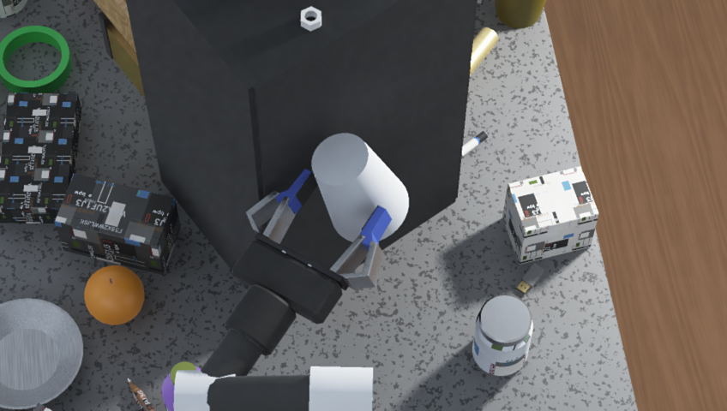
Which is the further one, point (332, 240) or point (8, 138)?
point (8, 138)

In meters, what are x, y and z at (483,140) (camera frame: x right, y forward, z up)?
(0.152, 2.290, 0.082)

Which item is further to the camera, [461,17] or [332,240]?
[332,240]

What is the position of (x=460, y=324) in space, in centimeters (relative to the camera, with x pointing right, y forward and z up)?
(11.7, 217.4, -14.4)

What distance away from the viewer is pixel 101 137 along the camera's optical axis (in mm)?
2297

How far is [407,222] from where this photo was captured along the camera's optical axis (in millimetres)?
2205

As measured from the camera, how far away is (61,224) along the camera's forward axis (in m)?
2.155

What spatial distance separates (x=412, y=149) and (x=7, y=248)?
53.5 cm

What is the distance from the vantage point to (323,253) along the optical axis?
2115mm

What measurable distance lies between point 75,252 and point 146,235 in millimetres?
120

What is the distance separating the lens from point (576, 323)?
217.5cm

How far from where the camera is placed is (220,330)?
2169 millimetres

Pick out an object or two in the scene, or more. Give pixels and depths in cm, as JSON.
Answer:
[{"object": "jar", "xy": [502, 335], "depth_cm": 206.0}, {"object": "box", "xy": [38, 155], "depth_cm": 224.0}]

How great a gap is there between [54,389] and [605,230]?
1.432 metres

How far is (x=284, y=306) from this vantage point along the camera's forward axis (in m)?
1.809

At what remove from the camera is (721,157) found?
336.3cm

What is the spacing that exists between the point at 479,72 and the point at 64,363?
2.143 feet
